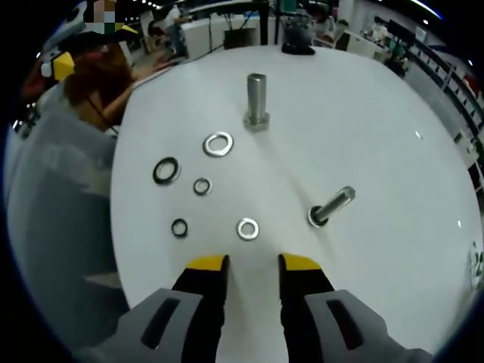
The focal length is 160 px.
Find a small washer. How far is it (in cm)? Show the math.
Pixel: (247, 228)
Opposite edges: (237, 229), (259, 229)
Apparent size = 259 − 237 = 22 px
Physical size ≈ 1.9 cm
Depth = focal length × physical size ÷ apparent size = 160 × 1.9 ÷ 22 = 13.8 cm
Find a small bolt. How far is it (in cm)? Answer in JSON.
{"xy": [330, 206], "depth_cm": 10.3}
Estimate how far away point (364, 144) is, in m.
0.174
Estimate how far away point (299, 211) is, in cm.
13.9
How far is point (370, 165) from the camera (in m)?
0.158
